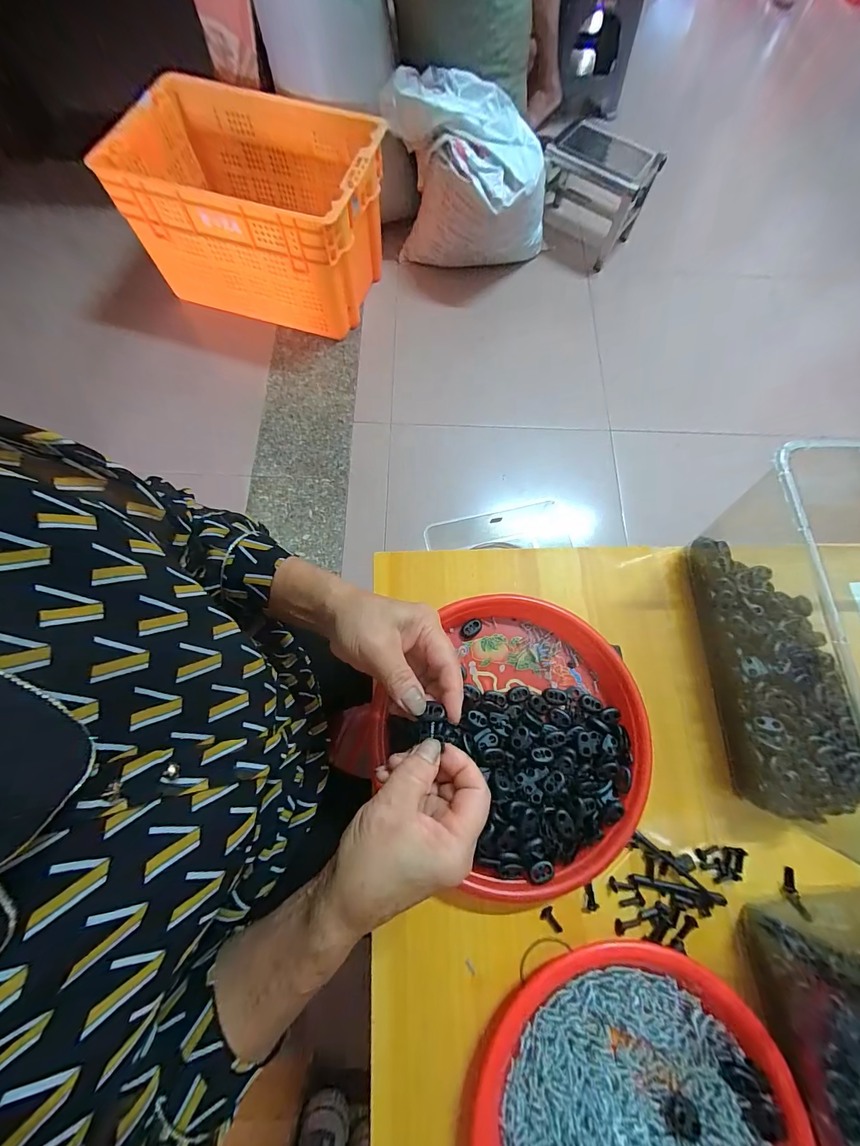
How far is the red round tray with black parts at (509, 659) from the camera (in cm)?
33.8
